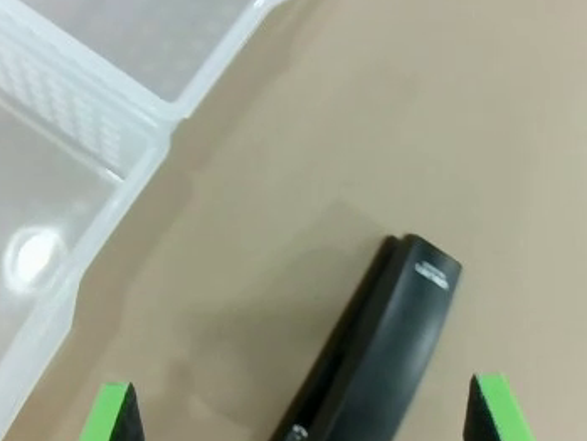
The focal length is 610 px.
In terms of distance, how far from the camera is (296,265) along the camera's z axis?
276mm

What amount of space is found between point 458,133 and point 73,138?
187mm

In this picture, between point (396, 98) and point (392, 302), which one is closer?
point (392, 302)

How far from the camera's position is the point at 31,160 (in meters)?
0.252

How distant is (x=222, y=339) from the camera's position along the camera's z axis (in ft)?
0.867

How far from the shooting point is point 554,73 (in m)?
0.323

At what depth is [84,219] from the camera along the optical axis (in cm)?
25.4

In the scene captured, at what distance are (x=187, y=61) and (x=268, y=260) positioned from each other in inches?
3.87

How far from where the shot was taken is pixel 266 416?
10.40 inches

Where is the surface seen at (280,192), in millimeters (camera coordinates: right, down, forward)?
(-6, -13, 278)

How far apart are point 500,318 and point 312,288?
0.331 feet

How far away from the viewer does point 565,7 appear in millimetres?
332

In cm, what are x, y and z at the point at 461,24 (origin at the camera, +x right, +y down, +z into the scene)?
(9.1, -10.7, 31.2)

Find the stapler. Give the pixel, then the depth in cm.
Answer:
(370, 367), 23.1 cm

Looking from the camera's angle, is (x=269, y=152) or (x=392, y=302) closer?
(x=392, y=302)

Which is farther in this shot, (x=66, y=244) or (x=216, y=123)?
(x=216, y=123)

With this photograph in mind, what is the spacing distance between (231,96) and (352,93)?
2.34 inches

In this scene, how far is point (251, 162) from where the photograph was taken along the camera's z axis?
0.277 metres
